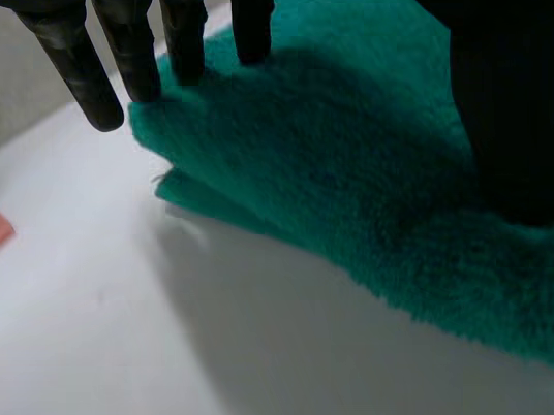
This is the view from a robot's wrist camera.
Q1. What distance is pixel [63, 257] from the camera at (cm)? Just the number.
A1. 22.4

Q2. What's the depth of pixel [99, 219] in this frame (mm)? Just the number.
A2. 242

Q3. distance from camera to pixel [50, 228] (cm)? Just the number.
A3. 26.1

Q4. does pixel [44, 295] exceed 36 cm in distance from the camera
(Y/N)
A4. N

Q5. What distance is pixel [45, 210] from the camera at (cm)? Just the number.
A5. 29.0

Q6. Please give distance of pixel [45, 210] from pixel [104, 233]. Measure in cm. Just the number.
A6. 9.7

